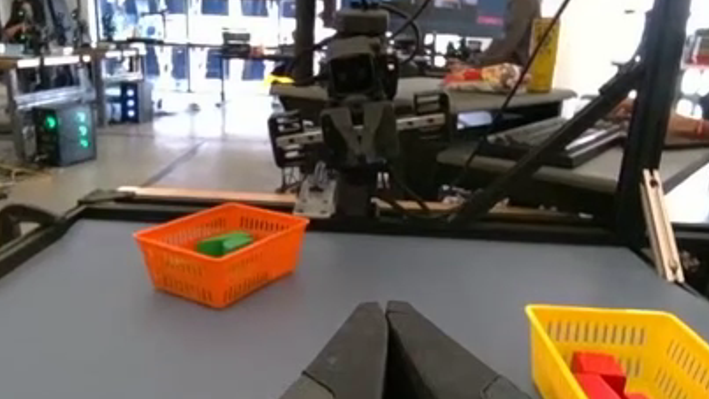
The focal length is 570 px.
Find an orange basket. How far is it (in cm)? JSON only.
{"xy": [222, 268], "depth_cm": 50.8}
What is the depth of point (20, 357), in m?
0.445
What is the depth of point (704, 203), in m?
3.273
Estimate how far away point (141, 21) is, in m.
4.611
